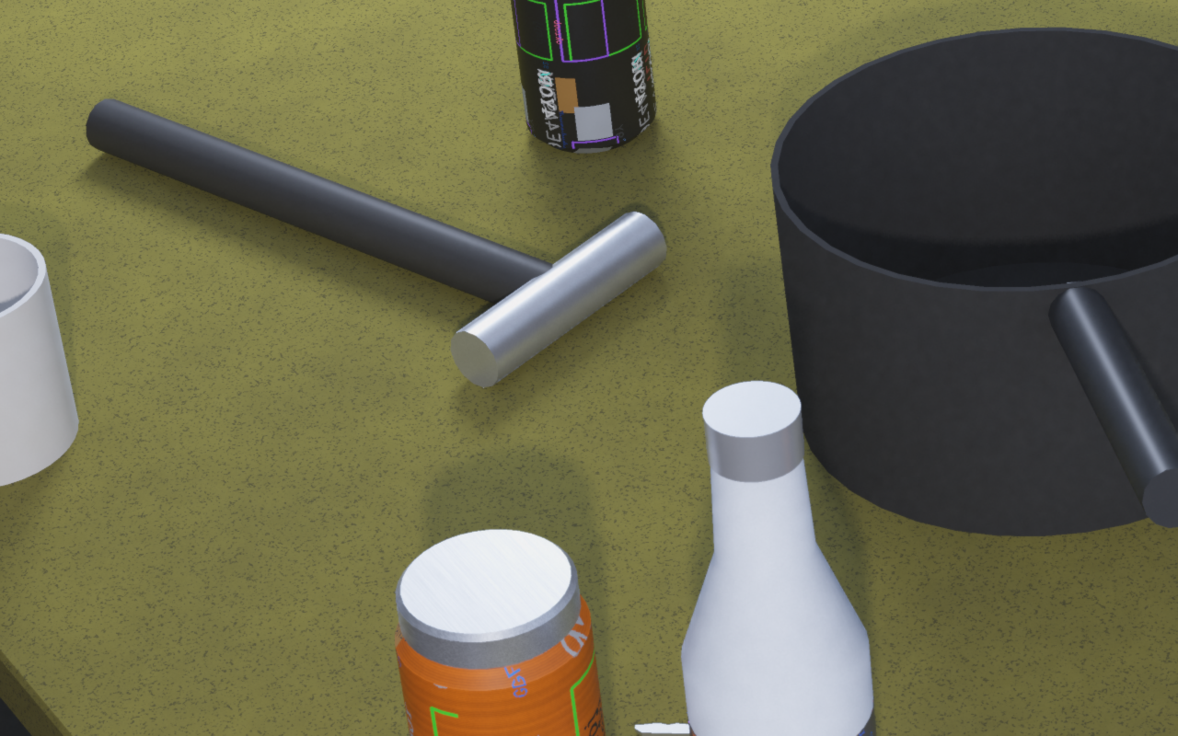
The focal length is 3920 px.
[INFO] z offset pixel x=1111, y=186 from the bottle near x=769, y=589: 42 centimetres
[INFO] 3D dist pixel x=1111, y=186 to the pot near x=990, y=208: 5 centimetres
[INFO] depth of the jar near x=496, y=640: 126 centimetres
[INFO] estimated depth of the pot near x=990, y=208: 166 centimetres
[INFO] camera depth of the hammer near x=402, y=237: 171 centimetres
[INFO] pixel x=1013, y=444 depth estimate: 149 centimetres
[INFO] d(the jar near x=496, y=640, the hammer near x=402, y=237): 47 centimetres
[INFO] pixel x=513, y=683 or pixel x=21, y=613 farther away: pixel x=21, y=613
